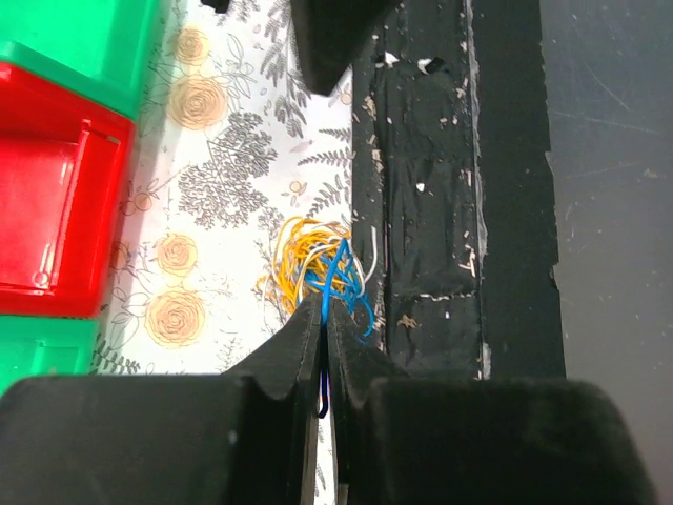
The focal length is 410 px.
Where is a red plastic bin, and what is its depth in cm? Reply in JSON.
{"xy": [66, 146], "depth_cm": 27.1}
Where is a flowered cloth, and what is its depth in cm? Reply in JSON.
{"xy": [242, 153], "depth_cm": 28.0}
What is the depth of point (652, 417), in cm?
27.5
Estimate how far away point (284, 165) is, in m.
0.28
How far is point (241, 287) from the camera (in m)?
0.27
